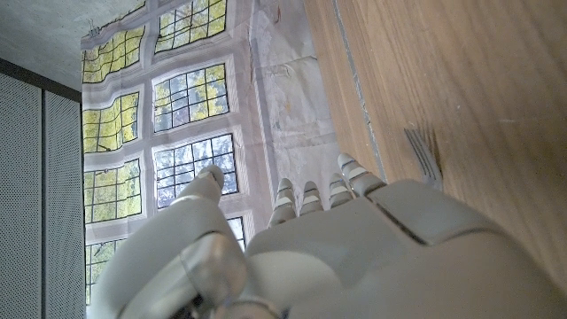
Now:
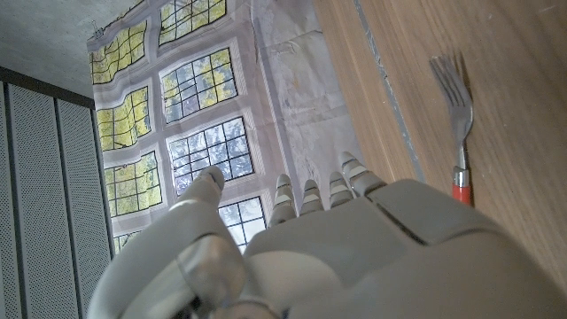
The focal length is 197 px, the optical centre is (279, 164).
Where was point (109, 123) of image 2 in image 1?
[95, 125]
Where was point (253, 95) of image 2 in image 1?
[245, 113]
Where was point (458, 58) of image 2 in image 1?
[431, 133]
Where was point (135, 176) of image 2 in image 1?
[116, 182]
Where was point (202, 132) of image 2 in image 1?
[190, 145]
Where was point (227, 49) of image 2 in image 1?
[222, 64]
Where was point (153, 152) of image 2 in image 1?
[137, 160]
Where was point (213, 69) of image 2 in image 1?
[206, 83]
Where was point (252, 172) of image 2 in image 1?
[237, 191]
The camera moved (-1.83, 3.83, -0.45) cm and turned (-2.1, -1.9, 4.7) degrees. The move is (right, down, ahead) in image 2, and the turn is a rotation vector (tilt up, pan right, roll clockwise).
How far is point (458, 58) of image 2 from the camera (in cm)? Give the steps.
In image 1: (431, 133)
Lens distortion: small, but non-square pixels can throw off triangulation
Depth ≈ 15.6 cm
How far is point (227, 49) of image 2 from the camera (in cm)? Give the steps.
In image 1: (222, 64)
Lens distortion: small, but non-square pixels can throw off triangulation
Depth ≈ 64.0 cm
